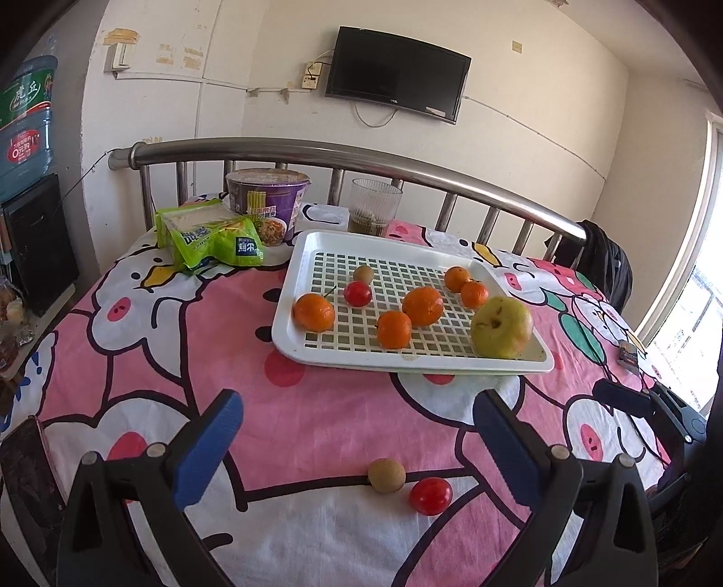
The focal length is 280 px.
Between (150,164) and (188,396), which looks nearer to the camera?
(188,396)

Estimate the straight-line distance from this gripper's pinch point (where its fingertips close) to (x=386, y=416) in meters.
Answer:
0.110

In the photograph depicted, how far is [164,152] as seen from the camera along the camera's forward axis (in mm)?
497

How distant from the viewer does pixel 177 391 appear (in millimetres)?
190

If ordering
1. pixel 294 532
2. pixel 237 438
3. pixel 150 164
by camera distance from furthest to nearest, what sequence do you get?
pixel 150 164 > pixel 237 438 > pixel 294 532

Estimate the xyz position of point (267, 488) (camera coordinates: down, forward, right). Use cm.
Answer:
(12.1, 15.4, -6.1)

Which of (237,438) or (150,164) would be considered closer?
(237,438)

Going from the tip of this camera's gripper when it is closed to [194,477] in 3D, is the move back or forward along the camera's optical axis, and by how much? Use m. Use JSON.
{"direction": "back", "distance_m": 0.067}

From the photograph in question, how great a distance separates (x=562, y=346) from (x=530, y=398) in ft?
0.567

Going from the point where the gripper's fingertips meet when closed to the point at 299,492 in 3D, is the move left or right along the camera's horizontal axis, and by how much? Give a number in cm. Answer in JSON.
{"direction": "left", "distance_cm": 3.9}

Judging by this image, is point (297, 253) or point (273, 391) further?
point (297, 253)

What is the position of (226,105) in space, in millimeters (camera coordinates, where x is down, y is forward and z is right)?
(-1079, 1040, -686)

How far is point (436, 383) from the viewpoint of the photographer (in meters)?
0.264

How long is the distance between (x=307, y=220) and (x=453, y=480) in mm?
497

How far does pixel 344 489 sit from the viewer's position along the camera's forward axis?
16.5 centimetres

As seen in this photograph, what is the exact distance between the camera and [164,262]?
0.312m

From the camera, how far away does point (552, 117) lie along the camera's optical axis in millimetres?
1170

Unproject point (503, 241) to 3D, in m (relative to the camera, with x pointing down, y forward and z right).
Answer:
(-0.505, 1.768, 1.053)

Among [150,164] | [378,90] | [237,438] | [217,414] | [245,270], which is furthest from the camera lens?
[378,90]

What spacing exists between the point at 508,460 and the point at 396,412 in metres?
0.158

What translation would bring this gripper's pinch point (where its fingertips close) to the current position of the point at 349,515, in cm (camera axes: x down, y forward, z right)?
(10.3, 1.9, -0.5)

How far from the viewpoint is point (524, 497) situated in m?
0.061

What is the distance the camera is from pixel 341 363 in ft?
0.707

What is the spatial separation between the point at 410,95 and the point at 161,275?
1543mm

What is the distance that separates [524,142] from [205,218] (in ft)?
6.275

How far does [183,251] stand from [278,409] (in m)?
0.219

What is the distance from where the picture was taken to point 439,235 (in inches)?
23.47
